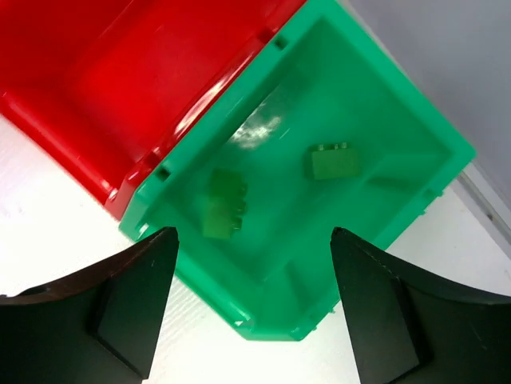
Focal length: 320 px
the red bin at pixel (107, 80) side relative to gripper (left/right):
Left
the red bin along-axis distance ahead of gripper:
5.1 inches
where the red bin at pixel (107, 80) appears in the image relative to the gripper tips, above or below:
Above
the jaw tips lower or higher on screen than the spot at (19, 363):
Higher
